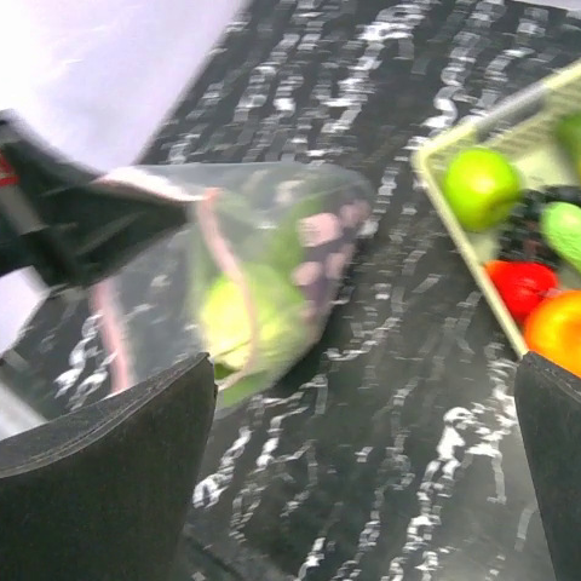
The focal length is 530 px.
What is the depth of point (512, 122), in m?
0.52
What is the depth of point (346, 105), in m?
0.68
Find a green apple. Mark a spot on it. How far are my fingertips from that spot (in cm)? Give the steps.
Where the fingertips would meet: pixel (363, 363), depth ≈ 14.9 cm
Green apple: pixel (481, 187), depth ≈ 49.4 cm
Ahead = object depth − fingertip depth = 49.4 − 14.9 = 34.5 cm
Right of the fingertips ≈ 10.6 cm
Down from the fingertips ≈ -12.1 cm
Total distance = √(ahead² + right² + down²) = √(34.5² + 10.6² + (-12.1)²) = 38.1 cm
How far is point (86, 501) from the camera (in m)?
0.08
